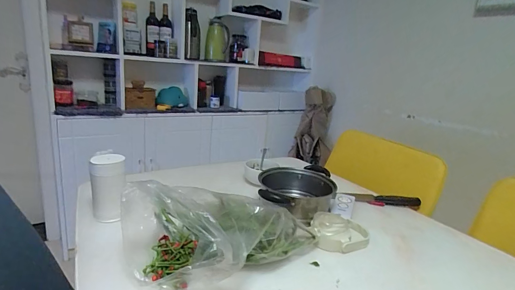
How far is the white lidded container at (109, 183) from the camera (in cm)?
65.4
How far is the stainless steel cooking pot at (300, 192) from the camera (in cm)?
77.7
